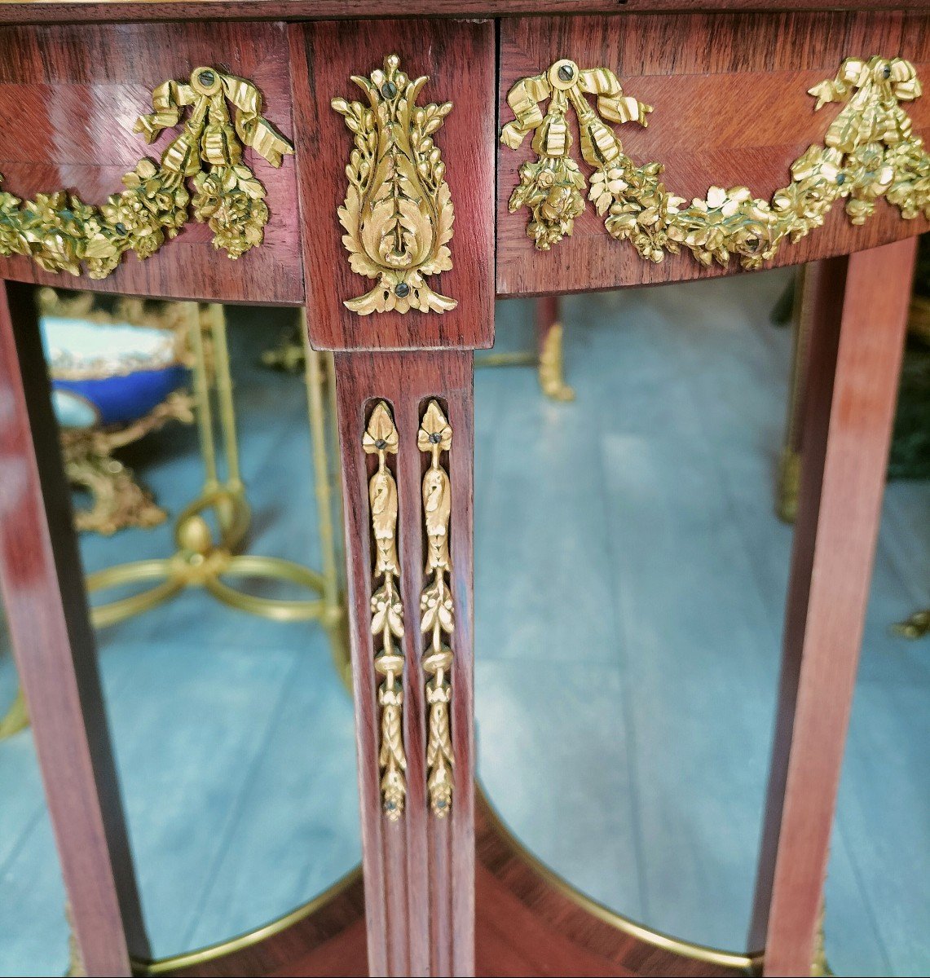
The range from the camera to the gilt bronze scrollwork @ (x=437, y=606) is 0.617 m.
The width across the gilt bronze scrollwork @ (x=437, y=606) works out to 0.013 m.
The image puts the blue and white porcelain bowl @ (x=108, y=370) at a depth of 1.430 m.
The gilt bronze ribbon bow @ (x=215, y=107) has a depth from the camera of 0.518 m.
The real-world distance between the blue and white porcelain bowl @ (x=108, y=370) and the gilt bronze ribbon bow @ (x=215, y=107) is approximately 0.946 m.
